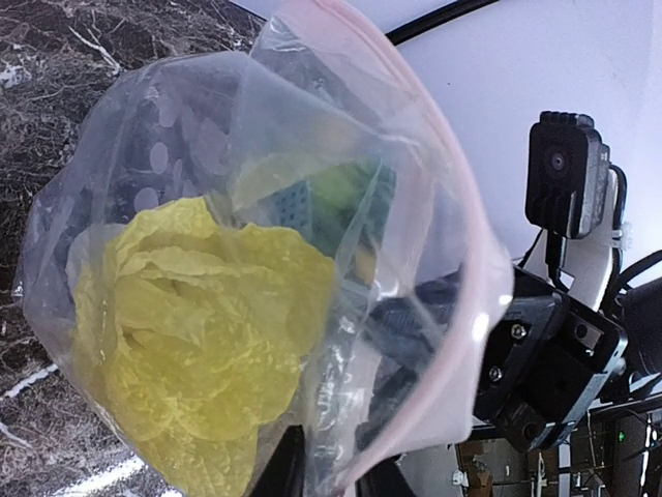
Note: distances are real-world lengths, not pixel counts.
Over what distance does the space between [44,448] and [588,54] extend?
1043mm

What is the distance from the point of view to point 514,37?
63.3 centimetres

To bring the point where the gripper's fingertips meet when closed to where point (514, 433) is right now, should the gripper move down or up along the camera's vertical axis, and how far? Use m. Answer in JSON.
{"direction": "down", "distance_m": 0.027}

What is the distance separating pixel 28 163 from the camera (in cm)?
21.6

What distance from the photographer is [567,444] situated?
618mm

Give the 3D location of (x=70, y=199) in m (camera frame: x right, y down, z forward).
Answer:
(-0.199, -0.040, 0.230)

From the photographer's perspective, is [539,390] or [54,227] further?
[54,227]

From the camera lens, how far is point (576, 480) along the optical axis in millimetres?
564

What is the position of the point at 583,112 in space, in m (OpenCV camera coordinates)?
(0.561, -0.294, 0.576)

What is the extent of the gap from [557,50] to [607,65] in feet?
0.405

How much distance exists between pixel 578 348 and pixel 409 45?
866 millimetres

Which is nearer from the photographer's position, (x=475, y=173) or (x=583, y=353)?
(x=583, y=353)

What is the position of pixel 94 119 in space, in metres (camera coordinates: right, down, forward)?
(-0.209, -0.119, 0.265)

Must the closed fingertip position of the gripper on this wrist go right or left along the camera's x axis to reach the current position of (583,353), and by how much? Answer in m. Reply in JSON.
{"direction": "right", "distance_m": 0.111}

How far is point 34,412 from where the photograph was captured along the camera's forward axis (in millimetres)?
178

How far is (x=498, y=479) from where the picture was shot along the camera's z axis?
315.4 centimetres

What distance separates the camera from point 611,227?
12.3 centimetres

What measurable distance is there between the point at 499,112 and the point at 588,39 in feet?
0.968

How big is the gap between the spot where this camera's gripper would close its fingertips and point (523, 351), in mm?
91

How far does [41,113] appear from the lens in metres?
0.229

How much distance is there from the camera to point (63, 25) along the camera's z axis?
0.249 metres

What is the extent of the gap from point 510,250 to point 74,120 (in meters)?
0.791

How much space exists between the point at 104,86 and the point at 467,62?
29.52 inches

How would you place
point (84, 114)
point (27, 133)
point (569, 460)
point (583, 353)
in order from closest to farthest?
point (583, 353) < point (27, 133) < point (84, 114) < point (569, 460)

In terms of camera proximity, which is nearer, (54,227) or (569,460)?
(54,227)

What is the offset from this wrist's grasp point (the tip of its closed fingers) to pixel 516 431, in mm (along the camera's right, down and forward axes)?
(84, 26, 34)

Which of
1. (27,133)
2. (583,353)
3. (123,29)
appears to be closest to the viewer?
(583,353)
